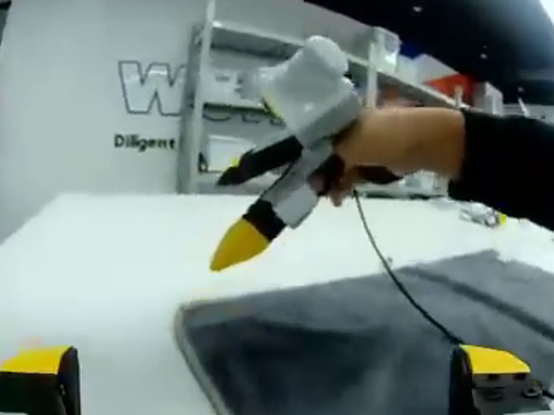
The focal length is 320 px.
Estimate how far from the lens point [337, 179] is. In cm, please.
Estimated at 25.2 centimeters.
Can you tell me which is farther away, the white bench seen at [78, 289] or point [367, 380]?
The white bench seen at [78, 289] is further away.
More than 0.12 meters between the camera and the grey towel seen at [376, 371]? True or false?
true
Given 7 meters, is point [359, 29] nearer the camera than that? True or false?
true
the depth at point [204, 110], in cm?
Point [204, 110] sits about 262.3 centimeters away.
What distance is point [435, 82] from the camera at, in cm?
Its depth is about 402.9 centimeters.
